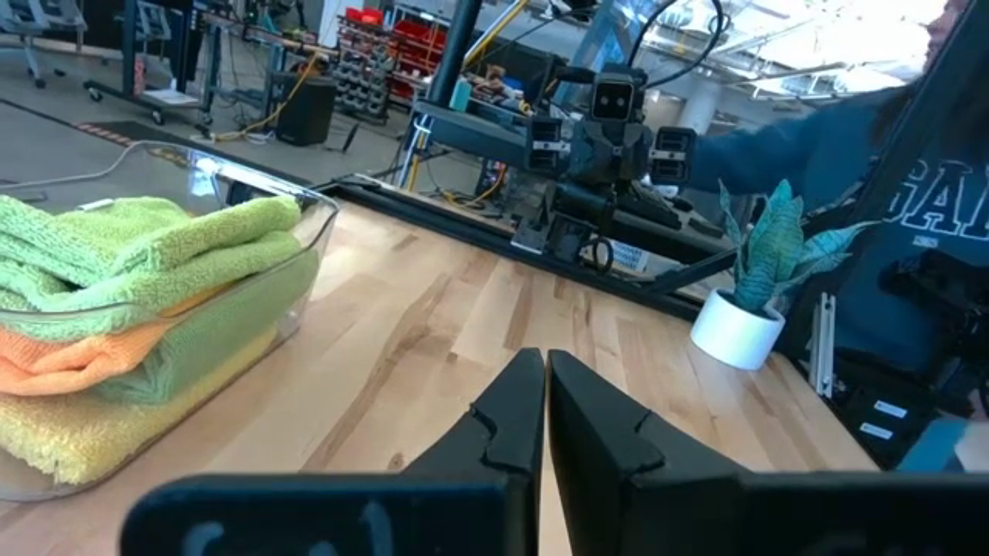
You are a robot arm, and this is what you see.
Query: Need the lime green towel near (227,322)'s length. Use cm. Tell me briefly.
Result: 14.4 cm.
